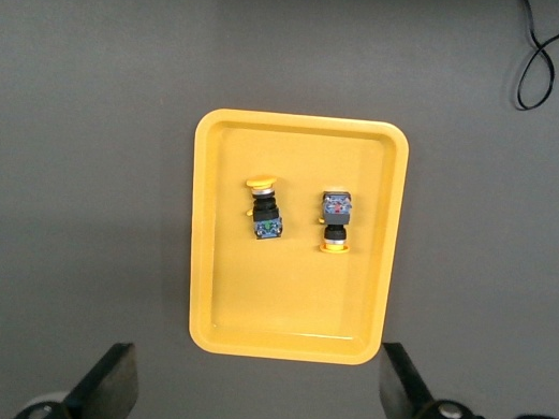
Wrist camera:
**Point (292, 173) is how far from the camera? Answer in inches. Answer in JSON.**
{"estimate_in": 21.6}

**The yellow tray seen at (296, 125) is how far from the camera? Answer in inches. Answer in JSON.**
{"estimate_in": 20.3}

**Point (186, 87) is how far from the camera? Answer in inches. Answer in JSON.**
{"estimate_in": 21.0}

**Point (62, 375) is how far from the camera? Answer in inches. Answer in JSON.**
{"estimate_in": 24.8}

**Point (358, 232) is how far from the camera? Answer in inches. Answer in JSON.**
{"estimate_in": 22.2}

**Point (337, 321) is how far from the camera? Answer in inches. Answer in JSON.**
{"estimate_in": 23.3}

